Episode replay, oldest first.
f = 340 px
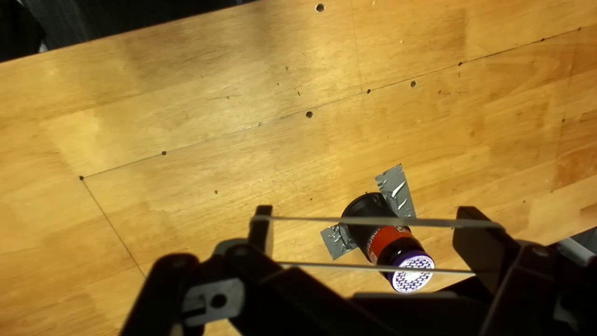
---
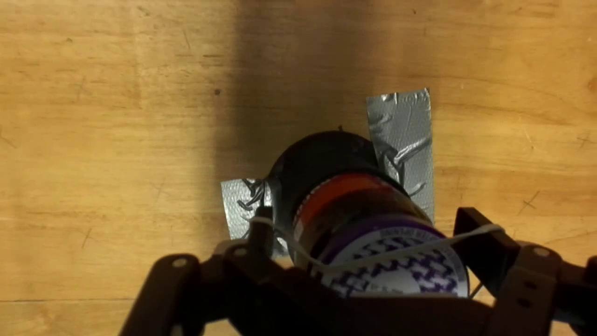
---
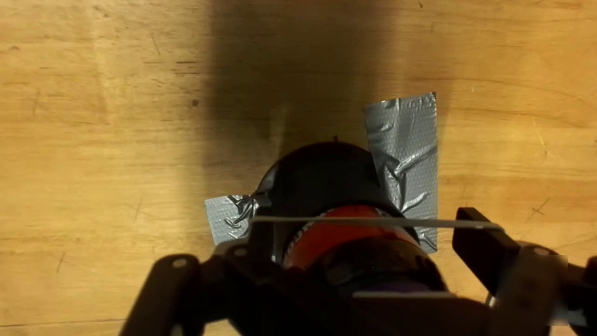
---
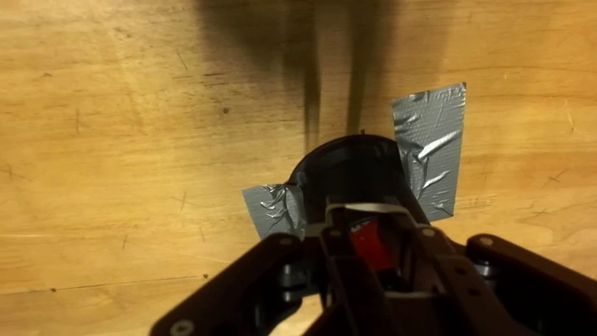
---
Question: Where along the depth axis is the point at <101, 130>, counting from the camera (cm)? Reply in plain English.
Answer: About 22.0 centimetres.

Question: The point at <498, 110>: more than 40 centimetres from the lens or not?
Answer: Nope.

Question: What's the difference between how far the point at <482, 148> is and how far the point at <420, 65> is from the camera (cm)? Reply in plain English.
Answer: I'd say 4.4 centimetres.

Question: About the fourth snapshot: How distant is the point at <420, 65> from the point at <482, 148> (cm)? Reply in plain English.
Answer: About 9.0 centimetres, straight-line.

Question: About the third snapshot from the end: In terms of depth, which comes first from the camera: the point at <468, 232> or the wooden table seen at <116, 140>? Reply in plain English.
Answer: Going with the point at <468, 232>.

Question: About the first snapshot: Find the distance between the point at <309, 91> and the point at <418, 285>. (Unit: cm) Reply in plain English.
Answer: About 30.9 centimetres apart.

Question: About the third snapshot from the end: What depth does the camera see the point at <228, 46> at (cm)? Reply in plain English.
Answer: 23.4 centimetres, roughly.

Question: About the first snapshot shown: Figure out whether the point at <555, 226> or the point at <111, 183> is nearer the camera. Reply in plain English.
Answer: The point at <111, 183> is in front.

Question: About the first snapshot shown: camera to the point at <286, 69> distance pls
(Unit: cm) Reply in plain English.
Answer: It's roughly 44.3 centimetres from the lens.

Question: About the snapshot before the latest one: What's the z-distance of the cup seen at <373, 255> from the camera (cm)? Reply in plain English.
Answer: The cup seen at <373, 255> sits about 13.0 centimetres away.

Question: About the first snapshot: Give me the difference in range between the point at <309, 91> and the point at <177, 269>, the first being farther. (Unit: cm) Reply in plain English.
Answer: Approximately 36.2 centimetres.

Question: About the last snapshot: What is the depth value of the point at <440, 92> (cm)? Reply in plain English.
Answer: 22.4 centimetres.

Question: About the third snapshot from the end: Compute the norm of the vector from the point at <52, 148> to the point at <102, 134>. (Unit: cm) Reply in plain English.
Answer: Around 3.6 centimetres, point to point.

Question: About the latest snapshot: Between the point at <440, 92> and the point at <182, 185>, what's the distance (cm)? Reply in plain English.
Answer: Around 19.1 centimetres, point to point.

